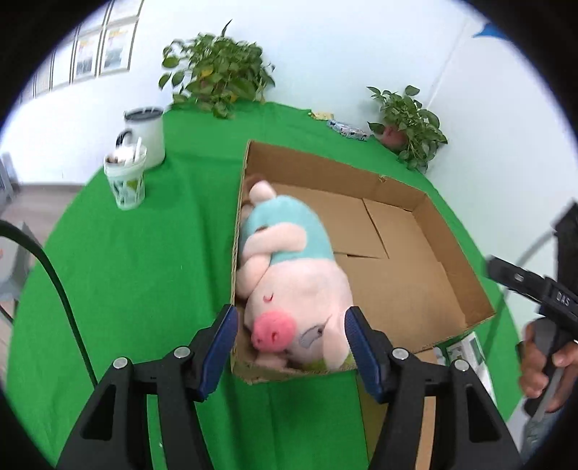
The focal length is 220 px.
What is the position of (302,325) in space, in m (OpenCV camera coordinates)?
(0.008, 0.056, 0.157)

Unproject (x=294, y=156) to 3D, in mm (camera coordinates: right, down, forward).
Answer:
(5, -165, 369)

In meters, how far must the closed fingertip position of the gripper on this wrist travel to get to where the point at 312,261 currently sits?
0.066

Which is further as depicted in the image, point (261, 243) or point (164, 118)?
point (164, 118)

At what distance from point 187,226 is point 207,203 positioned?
2.41 inches

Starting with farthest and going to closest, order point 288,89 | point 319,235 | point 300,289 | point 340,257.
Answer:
1. point 288,89
2. point 340,257
3. point 319,235
4. point 300,289

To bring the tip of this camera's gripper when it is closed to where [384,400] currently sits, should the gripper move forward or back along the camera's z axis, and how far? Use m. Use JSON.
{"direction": "back", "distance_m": 0.069}

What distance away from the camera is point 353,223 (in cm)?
39.7

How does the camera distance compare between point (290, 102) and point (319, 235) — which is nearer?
point (319, 235)

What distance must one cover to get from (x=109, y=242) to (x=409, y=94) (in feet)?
4.664

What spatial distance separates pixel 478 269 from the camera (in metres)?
0.490

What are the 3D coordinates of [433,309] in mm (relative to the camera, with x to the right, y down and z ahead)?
(244, 104, 317)

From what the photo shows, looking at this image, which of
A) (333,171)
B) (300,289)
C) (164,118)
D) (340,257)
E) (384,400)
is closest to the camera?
(384,400)

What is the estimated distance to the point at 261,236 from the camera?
0.618 ft

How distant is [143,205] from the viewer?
29.3 cm

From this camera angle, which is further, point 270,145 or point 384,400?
point 270,145

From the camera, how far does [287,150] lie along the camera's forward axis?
361 millimetres

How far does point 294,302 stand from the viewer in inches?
6.45

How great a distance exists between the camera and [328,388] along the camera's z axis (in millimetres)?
204

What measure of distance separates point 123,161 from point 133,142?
3.09 inches

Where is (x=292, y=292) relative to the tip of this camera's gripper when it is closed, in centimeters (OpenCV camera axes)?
(0.1, -0.2, 3.7)

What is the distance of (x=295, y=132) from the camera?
69.1 centimetres

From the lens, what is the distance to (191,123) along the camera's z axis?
558 millimetres

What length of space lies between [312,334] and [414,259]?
32.5cm

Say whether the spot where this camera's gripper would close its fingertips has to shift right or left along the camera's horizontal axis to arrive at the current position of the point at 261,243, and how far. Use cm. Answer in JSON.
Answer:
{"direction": "left", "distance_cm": 2.5}

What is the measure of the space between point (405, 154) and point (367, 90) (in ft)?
1.384
